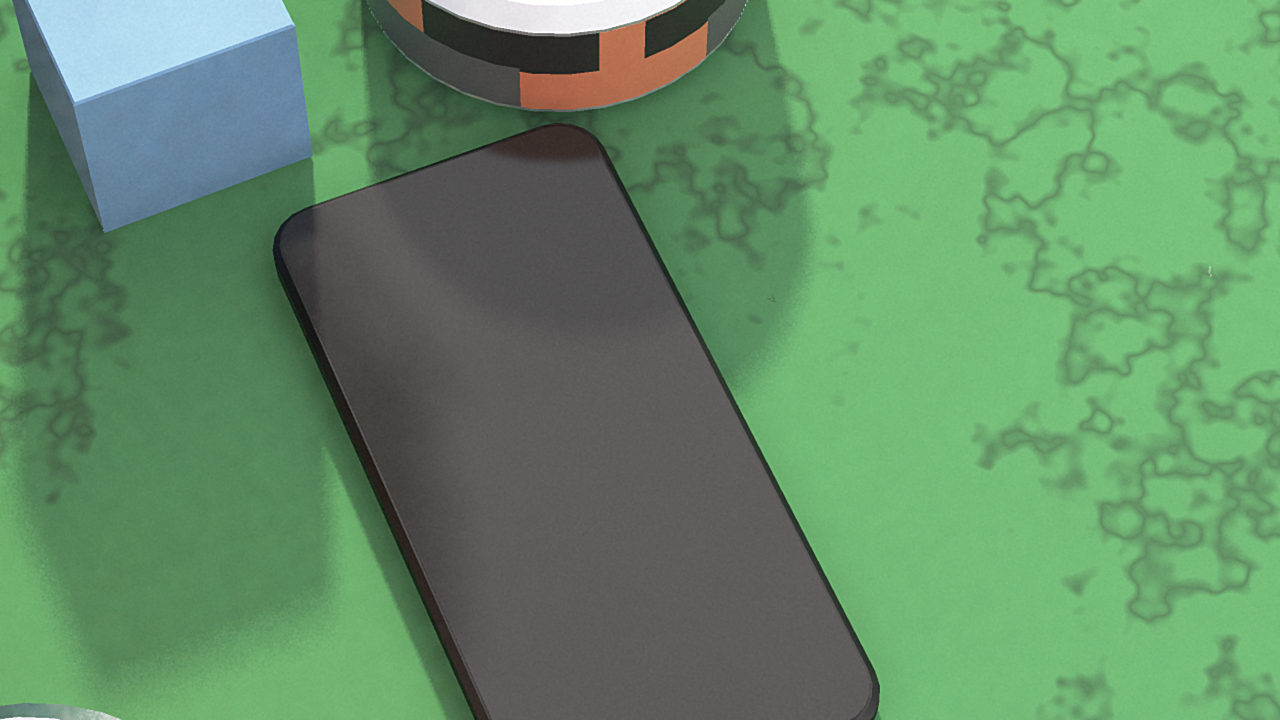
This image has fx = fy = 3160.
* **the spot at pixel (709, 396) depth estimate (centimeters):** 61.0
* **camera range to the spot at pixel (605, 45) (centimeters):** 63.0
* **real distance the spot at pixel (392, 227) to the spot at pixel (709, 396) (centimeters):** 7.3
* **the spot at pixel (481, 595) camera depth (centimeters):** 58.7
